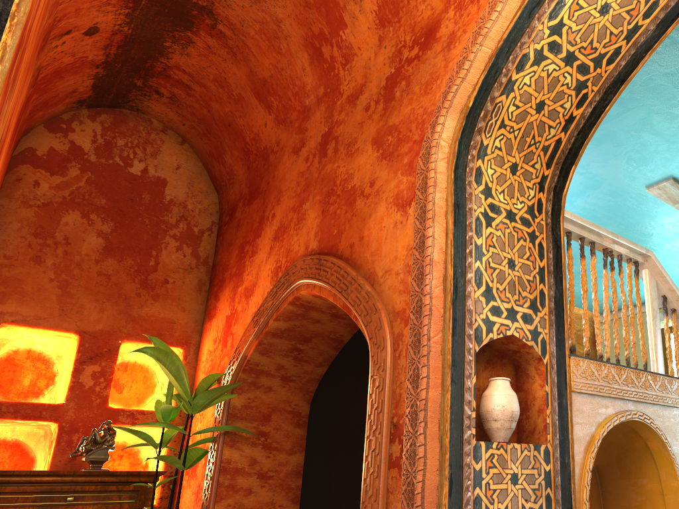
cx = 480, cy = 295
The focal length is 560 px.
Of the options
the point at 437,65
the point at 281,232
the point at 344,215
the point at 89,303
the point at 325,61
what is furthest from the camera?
the point at 89,303

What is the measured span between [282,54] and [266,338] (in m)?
2.64

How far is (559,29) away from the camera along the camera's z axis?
3.55 m

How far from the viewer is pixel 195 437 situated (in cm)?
585

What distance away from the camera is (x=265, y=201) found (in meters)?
5.82

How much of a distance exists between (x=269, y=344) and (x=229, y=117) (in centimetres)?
273

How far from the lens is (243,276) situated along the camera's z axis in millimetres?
5828

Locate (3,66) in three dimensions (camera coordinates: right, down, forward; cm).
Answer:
(-172, -82, 204)

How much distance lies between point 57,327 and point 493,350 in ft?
15.2

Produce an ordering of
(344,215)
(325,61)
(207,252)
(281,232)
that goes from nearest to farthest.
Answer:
(344,215) < (325,61) < (281,232) < (207,252)

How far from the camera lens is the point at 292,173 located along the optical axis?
543cm

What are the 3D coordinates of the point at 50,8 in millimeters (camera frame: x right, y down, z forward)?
(-3003, -1996, 3939)

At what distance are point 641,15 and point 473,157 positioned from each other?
1.43 metres

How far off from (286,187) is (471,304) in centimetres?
300

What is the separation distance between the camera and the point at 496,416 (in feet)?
11.0

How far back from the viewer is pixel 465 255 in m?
3.43

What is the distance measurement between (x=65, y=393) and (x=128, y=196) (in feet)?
7.21

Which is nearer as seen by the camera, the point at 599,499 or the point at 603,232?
the point at 603,232

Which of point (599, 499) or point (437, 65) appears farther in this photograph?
point (599, 499)

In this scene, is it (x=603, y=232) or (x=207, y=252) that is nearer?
(x=603, y=232)

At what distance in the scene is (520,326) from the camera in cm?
362

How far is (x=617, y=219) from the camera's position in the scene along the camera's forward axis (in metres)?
7.54

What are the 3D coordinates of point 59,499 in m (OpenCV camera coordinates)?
(-3.53, 1.75, 4.83)
